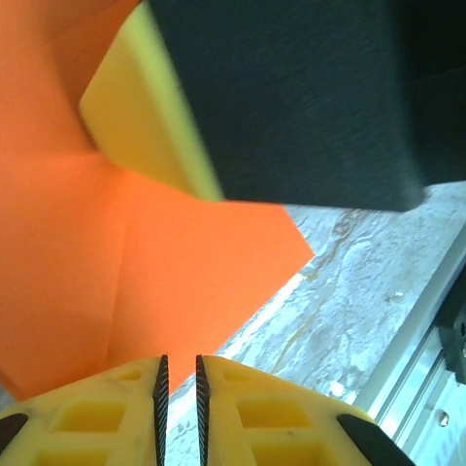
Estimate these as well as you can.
You're trying to reach the thin orange paper sheet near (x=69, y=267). Move left or right?
left
After a 3 cm push forward along its pointing axis, is the end effector still shy of the thin orange paper sheet? Write 1 for yes and 0 for no.
0
wrist view, fingers at the thin orange paper sheet, up or down?
up
